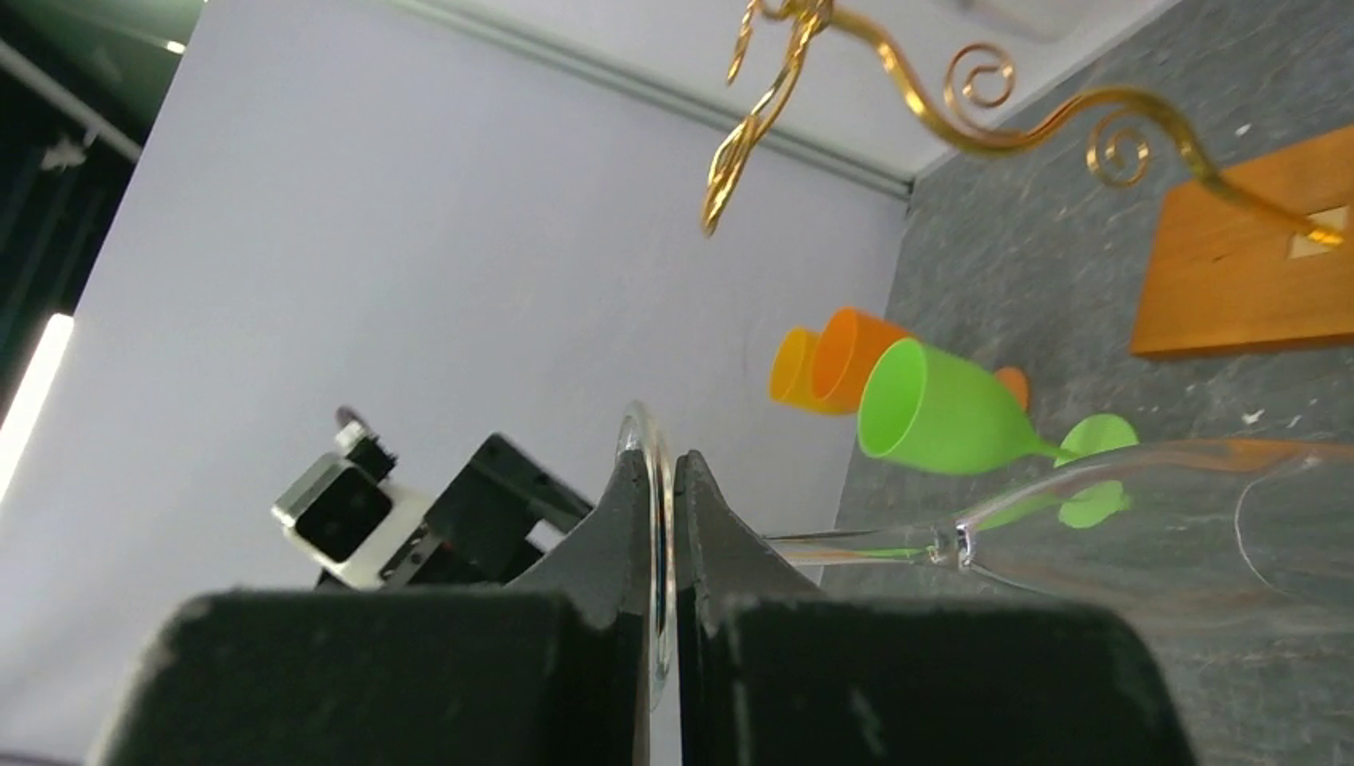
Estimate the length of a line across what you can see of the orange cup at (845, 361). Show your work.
Actual span ≈ 8.8 cm
Edges: (817, 399), (877, 318)
Apparent span = √((877 − 817)² + (399 − 318)²) = 101 px
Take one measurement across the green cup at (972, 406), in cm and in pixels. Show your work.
Actual span ≈ 7.2 cm
Edges: (957, 474), (982, 369)
Apparent span = √((982 − 957)² + (474 − 369)²) = 108 px
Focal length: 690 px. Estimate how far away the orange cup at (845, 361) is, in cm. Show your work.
Distance = focal length × actual span ÷ apparent span = 690 × 8.8 ÷ 101 = 60.1 cm
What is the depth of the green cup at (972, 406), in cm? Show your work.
Distance = focal length × actual span ÷ apparent span = 690 × 7.2 ÷ 108 = 46.0 cm
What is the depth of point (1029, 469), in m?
0.549
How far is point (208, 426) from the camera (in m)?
0.801
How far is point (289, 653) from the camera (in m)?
0.033
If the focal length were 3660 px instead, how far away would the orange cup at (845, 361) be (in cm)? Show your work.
Distance = focal length × actual span ÷ apparent span = 3660 × 8.8 ÷ 101 = 318.9 cm
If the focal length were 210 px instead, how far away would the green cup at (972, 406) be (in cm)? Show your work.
Distance = focal length × actual span ÷ apparent span = 210 × 7.2 ÷ 108 = 14.0 cm
